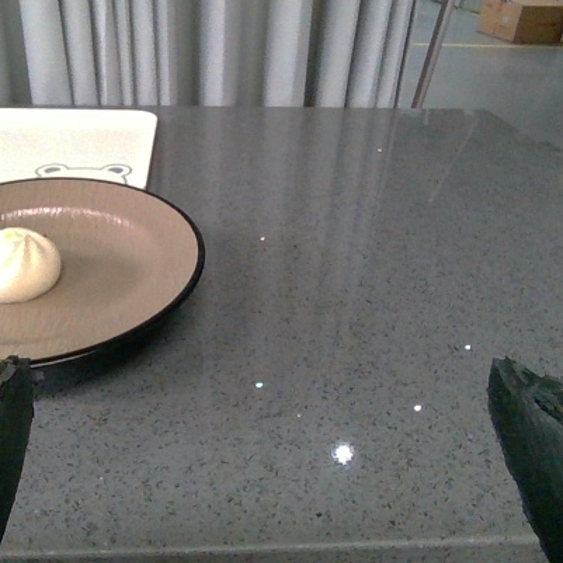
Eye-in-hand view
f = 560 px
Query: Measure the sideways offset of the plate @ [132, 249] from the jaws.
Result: I'd say 6.0 centimeters left.
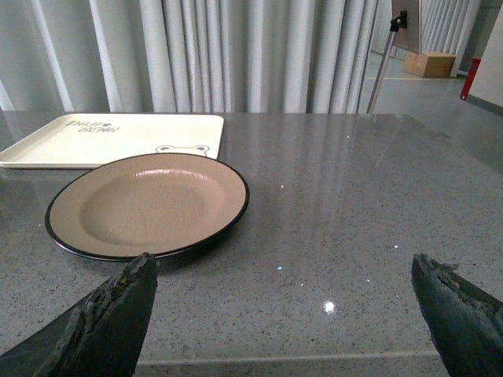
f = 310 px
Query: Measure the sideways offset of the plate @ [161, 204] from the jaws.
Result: I'd say 12.6 centimeters left.
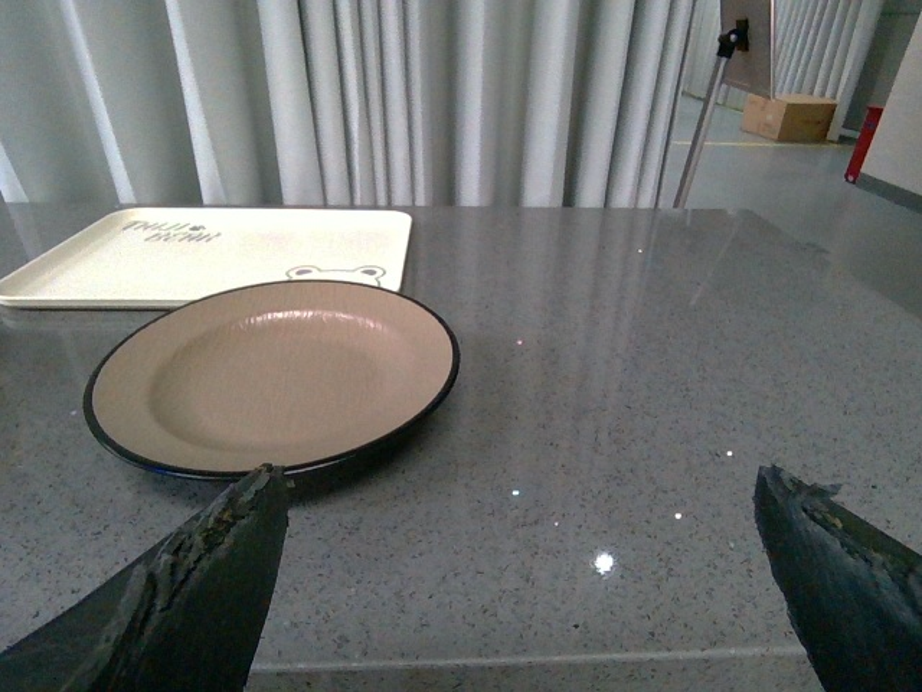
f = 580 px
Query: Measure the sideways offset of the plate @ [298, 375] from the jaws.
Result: I'd say 12.4 centimeters left.
